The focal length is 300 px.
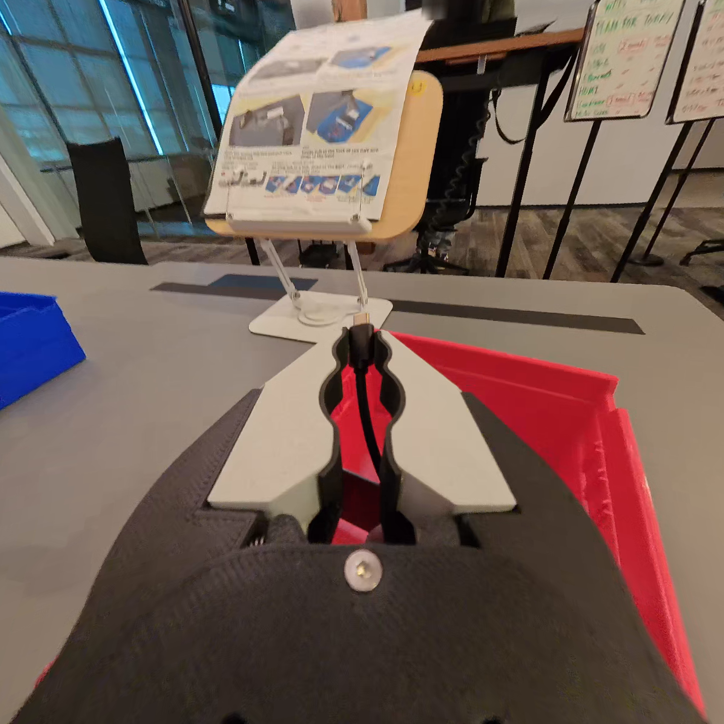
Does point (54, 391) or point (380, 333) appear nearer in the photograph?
point (380, 333)

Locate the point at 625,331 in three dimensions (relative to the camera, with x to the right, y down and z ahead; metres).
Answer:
(0.391, -0.046, 0.451)

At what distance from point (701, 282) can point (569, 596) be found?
10.140ft

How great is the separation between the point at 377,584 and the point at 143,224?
19.132 feet

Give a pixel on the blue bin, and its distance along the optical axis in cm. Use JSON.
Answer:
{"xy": [31, 352], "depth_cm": 41.4}

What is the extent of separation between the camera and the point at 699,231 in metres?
2.867

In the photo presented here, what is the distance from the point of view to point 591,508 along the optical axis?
0.621 feet

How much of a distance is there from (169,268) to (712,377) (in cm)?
108.7

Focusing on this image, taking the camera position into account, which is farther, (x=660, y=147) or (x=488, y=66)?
(x=660, y=147)

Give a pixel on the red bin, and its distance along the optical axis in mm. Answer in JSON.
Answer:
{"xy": [548, 411], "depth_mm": 261}

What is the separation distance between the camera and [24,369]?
410 mm

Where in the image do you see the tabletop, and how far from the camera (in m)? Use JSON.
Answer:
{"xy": [157, 372], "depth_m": 0.443}

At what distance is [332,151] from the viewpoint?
419 millimetres

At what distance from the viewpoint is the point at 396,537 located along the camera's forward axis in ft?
0.661

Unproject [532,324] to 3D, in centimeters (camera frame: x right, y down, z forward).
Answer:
(27.0, -5.9, 48.2)

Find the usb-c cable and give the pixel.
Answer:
(366, 411)

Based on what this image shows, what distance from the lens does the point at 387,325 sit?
0.508 m

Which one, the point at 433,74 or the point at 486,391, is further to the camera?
the point at 433,74

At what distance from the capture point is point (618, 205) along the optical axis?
3.733 meters

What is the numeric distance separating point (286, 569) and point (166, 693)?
0.018 meters

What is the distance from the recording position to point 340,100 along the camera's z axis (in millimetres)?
423
